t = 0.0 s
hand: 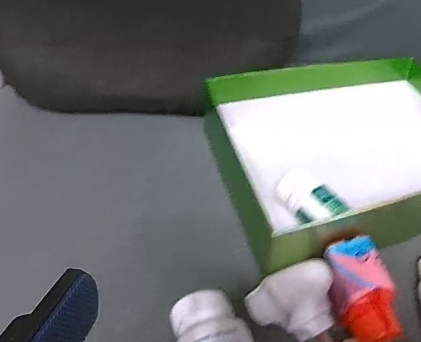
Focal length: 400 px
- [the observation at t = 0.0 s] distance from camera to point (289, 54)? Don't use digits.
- Forty-four centimetres
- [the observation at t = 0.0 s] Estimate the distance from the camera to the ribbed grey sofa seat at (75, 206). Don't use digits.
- Thirty-eight centimetres
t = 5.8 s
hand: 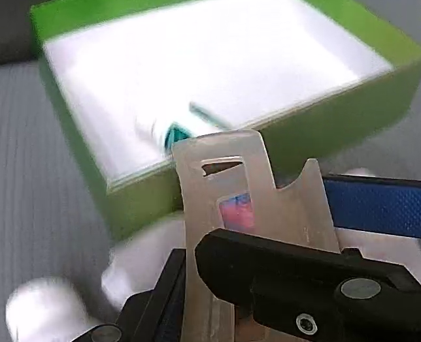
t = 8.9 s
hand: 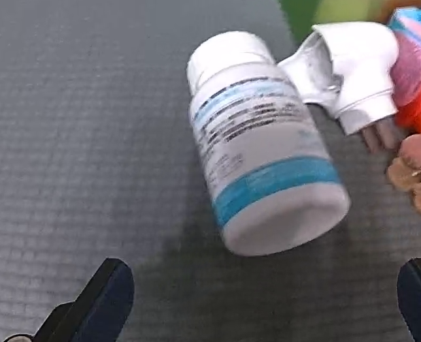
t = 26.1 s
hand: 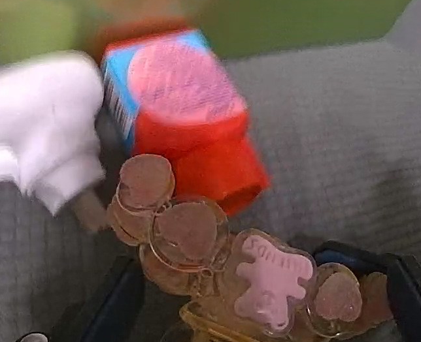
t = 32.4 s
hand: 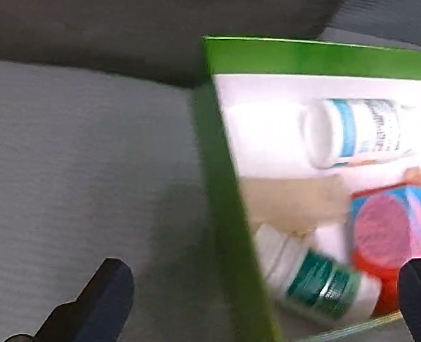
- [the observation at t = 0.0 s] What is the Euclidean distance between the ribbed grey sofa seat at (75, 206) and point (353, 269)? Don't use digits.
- Twenty-six centimetres
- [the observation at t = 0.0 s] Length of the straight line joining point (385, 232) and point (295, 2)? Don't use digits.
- Twenty-eight centimetres
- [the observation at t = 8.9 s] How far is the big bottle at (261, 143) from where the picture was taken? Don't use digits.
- Fifteen centimetres
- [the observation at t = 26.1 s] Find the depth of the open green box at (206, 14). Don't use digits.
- Eighteen centimetres
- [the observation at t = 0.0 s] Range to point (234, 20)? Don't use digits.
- Forty-four centimetres
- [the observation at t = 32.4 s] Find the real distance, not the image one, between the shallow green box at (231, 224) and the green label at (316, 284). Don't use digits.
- Six centimetres
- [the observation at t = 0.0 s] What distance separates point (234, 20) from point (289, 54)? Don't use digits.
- Seven centimetres
